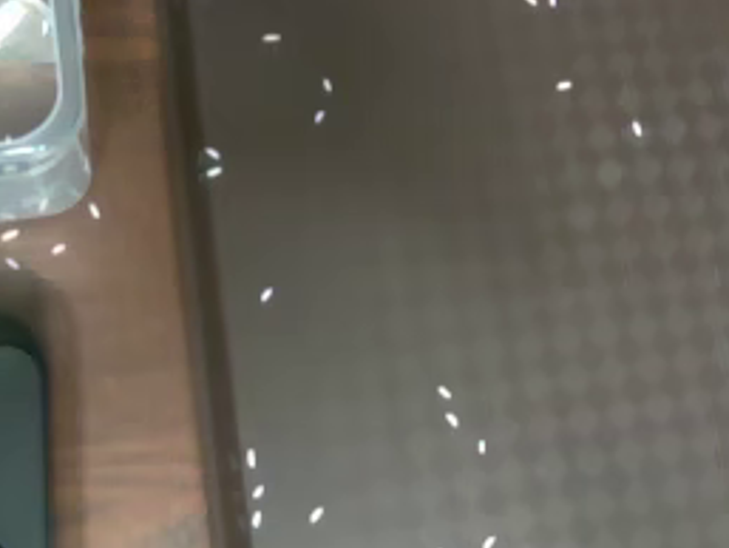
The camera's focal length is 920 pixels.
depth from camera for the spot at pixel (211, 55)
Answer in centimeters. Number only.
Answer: 40.6
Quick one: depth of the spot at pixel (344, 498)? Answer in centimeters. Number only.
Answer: 37.4
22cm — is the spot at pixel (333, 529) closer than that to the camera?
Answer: No
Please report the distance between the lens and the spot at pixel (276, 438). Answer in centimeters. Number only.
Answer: 37.5
